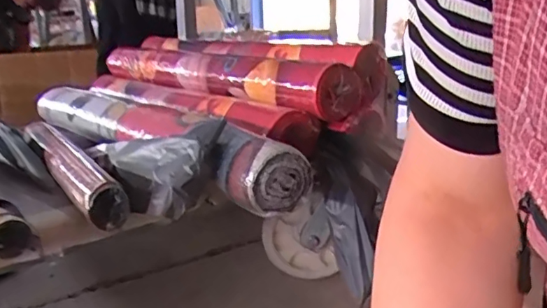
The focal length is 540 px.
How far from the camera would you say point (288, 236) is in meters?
1.043

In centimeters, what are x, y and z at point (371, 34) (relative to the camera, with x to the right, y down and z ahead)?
(16.5, -20.1, 91.0)

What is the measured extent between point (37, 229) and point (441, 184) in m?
0.491

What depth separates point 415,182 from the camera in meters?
0.356

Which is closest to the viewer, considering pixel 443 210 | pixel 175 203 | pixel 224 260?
pixel 443 210

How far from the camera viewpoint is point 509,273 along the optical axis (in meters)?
0.346

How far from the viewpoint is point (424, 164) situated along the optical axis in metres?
0.349

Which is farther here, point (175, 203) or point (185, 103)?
point (185, 103)

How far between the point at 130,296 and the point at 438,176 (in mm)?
814

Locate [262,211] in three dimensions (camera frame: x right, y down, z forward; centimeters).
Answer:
(-1.3, 7.0, 66.1)

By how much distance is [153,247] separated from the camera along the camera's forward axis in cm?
115.1

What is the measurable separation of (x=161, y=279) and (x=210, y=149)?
50.6 cm

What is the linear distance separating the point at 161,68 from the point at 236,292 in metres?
0.464

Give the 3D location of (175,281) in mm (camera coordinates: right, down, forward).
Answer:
(-196, 255, 1074)

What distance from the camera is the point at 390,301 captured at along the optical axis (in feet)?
1.168

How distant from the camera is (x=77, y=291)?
42.73 inches

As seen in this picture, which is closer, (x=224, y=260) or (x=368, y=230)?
(x=368, y=230)

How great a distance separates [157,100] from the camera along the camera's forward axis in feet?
3.381

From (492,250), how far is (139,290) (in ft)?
2.722

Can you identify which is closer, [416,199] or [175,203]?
[416,199]

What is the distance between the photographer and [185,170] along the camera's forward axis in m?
0.647

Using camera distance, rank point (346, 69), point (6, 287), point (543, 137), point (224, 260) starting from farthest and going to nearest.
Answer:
point (224, 260) → point (6, 287) → point (346, 69) → point (543, 137)

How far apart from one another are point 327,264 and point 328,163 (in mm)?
295
